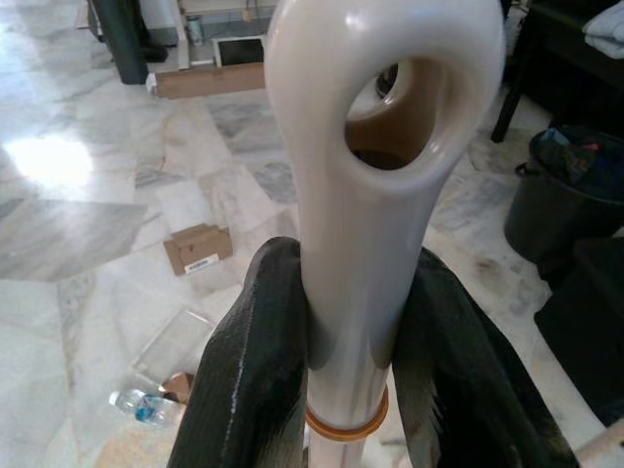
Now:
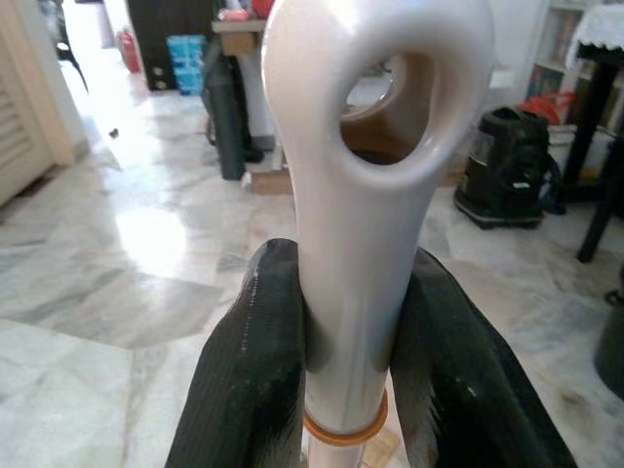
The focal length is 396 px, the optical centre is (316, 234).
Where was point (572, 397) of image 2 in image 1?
[486, 262]
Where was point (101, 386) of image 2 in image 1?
[28, 323]
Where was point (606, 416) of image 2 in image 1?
[512, 274]
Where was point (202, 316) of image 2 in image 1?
[127, 236]
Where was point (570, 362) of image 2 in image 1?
[485, 233]
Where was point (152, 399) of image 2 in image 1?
[89, 326]
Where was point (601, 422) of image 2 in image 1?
[508, 279]
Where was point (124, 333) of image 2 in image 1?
[41, 266]
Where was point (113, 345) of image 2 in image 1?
[31, 280]
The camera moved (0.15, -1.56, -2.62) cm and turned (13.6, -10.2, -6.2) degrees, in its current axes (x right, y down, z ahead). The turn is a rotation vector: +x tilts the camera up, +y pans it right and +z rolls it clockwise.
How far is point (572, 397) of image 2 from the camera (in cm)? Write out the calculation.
Same point in image 1: (486, 262)
Lens distortion: small
Corrected for the turn = (486, 262) rotated by (-13.6, 10.2, 6.2) degrees = (580, 394)
Shift in x = 580 − 572 = 8 px, too small to triangulate
Estimated depth ≈ 92.7 cm
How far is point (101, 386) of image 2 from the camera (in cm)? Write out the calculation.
Same point in image 1: (28, 323)
Lens distortion: small
Corrected for the turn = (28, 323) rotated by (-13.6, 10.2, 6.2) degrees = (97, 385)
Shift in x = 97 − 101 = -4 px, too small to triangulate
Estimated depth ≈ 98.1 cm
